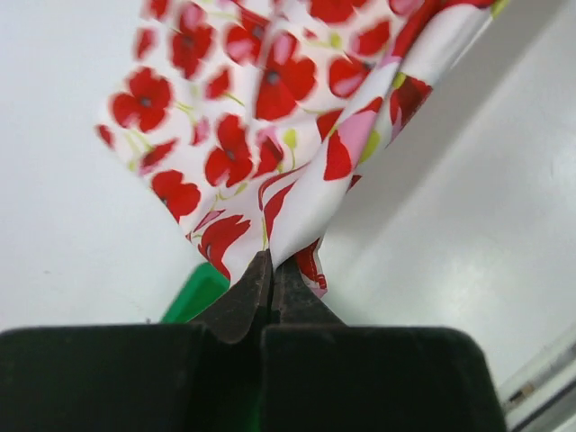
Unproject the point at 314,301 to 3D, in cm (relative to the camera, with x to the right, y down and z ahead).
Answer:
(0.6, 2.1, 9.1)

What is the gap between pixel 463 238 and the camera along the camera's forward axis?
10.78 inches

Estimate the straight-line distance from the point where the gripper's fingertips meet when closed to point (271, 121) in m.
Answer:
0.162

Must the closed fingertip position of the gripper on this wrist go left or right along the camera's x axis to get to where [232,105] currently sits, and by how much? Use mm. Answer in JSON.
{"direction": "left", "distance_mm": 43}

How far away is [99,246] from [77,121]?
0.143 m

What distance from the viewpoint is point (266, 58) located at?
0.912ft

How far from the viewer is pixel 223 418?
2.10 inches

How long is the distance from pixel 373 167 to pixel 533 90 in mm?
125

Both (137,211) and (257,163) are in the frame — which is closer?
(257,163)

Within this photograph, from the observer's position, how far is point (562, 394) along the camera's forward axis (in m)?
0.258

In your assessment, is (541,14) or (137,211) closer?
(541,14)

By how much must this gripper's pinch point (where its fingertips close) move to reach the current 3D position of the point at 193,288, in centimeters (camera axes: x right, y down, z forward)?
(-8.8, 4.9, 19.2)

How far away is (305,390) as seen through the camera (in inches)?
1.18

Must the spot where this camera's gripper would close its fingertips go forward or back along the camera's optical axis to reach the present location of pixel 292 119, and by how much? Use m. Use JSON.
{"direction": "forward", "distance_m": 0.123}

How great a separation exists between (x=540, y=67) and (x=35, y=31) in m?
0.511

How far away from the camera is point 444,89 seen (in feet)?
0.887

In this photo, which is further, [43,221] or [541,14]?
[43,221]

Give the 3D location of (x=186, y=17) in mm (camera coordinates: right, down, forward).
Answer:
(-93, -183, 313)

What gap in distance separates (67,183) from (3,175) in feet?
0.372

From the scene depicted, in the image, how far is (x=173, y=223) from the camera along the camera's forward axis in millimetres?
359

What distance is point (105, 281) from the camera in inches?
15.65

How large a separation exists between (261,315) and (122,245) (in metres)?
0.350

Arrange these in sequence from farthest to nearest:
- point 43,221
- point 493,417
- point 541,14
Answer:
point 43,221
point 541,14
point 493,417

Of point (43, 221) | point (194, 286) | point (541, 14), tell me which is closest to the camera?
point (541, 14)

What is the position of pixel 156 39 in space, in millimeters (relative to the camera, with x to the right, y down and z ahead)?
(-130, -176, 337)

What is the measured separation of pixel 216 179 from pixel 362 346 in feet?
0.937

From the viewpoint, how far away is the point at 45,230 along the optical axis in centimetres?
42.4
